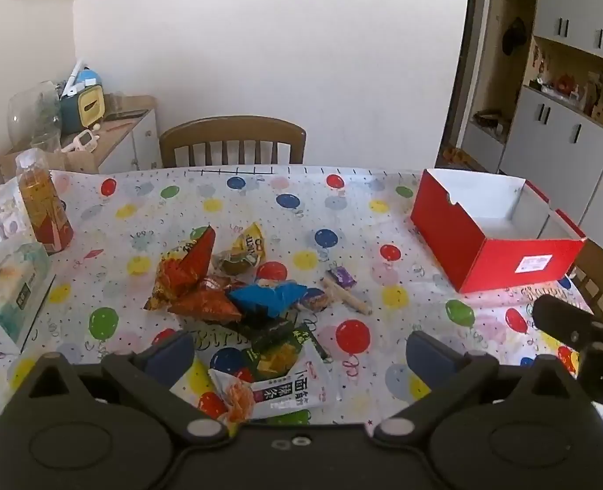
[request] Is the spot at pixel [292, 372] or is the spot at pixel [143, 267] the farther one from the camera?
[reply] My answer is the spot at pixel [143, 267].
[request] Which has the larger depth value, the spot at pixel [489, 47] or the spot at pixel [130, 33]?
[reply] That would be the spot at pixel [489, 47].
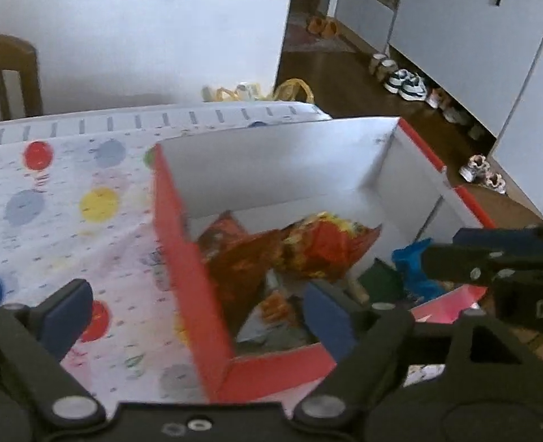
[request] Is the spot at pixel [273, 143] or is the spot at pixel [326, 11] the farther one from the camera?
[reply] My answer is the spot at pixel [326, 11].
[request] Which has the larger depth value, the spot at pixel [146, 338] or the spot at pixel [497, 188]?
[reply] That would be the spot at pixel [497, 188].
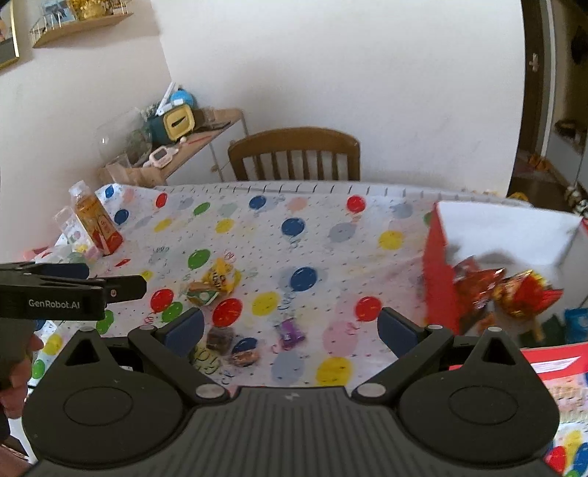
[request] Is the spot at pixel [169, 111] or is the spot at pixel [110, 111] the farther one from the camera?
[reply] My answer is the spot at pixel [169, 111].
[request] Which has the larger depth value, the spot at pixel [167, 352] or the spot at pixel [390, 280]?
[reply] That would be the spot at pixel [390, 280].
